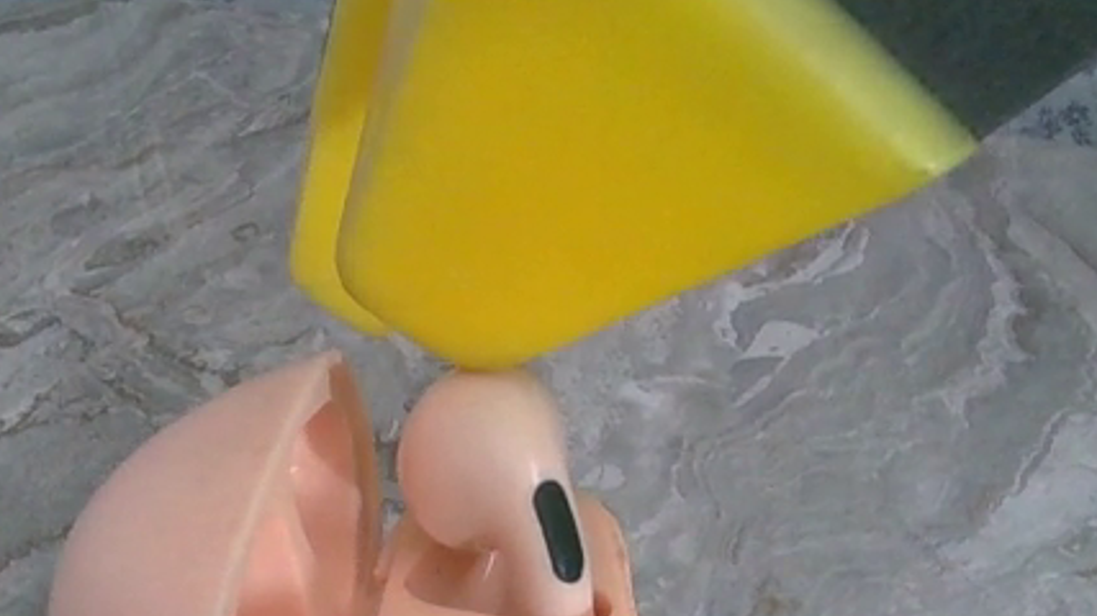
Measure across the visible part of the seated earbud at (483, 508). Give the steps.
True span ≈ 1.2 cm
Opposite edges: (418, 521), (572, 491)
Span in the image = sqrt((572 - 418)^2 + (521 - 491)^2) = 157 px
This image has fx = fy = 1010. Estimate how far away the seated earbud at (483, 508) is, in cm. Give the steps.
Depth = focal length * true span / span in the image = 1010 * 1.2 / 157 = 7.7 cm
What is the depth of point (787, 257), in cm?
44.6
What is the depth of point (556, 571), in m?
0.07
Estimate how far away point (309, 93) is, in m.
0.55
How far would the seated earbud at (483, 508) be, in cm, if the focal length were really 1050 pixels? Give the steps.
Depth = focal length * true span / span in the image = 1050 * 1.2 / 157 = 8.0 cm
